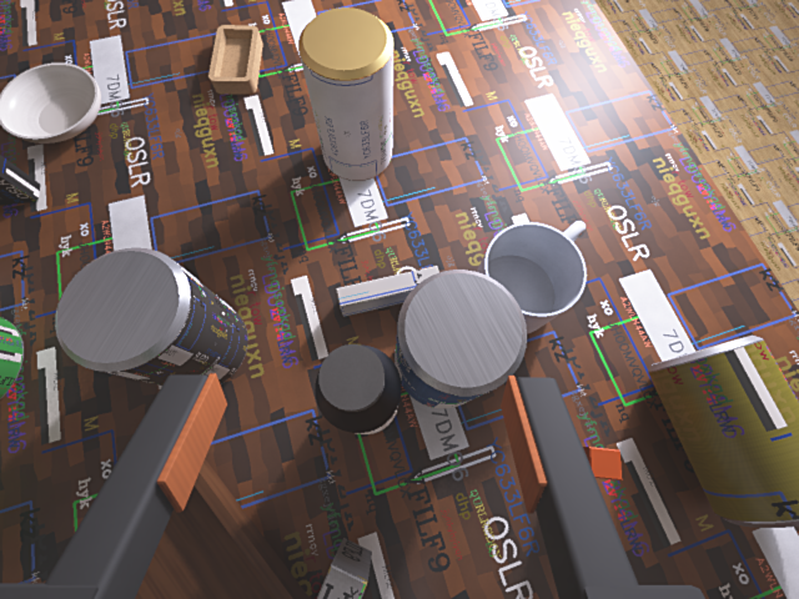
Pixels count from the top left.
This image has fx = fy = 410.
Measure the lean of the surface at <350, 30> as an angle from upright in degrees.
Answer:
~90 degrees
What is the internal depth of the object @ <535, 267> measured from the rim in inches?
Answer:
~2 in
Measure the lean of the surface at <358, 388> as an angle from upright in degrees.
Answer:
~90 degrees
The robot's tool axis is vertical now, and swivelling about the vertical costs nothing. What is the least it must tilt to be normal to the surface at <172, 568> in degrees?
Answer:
~0 degrees
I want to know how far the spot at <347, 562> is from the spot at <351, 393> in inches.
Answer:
~5 in
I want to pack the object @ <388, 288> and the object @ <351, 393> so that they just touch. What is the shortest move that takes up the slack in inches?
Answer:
~2 in
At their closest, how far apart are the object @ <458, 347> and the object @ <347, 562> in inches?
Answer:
~4 in
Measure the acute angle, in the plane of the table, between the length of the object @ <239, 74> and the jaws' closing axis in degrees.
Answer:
~89 degrees
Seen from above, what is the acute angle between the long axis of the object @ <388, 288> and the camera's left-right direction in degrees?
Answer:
~14 degrees
